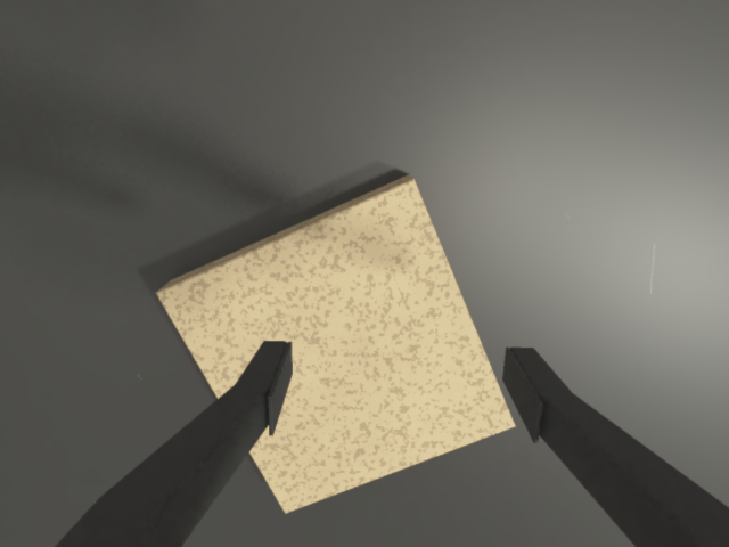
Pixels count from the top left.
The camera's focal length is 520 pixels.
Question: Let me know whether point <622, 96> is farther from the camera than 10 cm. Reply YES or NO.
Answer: YES

